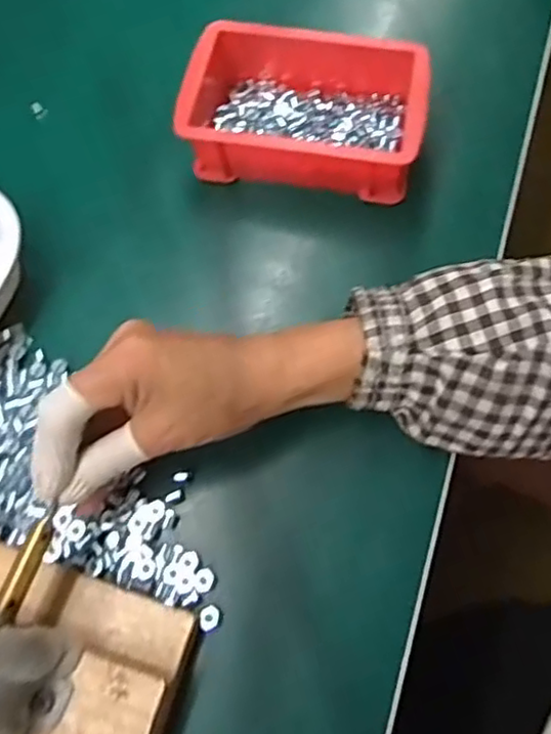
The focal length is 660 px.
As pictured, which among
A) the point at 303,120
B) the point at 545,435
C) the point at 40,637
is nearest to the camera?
the point at 40,637

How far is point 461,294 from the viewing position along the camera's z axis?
325 millimetres

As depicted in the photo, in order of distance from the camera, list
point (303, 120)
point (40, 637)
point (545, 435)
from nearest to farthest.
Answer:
point (40, 637)
point (545, 435)
point (303, 120)

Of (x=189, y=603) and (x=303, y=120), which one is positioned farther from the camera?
(x=303, y=120)

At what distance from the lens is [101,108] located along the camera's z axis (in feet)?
2.377

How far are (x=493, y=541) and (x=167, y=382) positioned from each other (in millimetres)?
745

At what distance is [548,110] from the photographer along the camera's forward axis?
1355mm

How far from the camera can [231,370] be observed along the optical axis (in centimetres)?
31.9

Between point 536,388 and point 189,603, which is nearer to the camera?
point 536,388

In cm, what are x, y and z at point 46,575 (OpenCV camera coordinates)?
(-10.8, 9.6, 35.6)

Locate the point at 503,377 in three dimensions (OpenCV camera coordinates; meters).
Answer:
(0.111, 0.004, 0.318)

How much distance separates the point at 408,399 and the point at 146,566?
15.4 cm

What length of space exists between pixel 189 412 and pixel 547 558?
0.773 metres

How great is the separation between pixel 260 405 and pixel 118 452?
0.067 metres

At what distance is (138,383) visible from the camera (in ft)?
1.004

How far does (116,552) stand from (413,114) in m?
0.295

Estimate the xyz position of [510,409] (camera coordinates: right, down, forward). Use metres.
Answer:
(0.118, 0.020, 0.330)

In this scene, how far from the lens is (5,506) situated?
1.239 ft

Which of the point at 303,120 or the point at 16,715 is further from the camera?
the point at 303,120

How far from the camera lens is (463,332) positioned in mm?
319

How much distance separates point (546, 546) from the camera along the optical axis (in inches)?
36.38

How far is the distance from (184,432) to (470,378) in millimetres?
137

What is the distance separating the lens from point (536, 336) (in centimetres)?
31.7
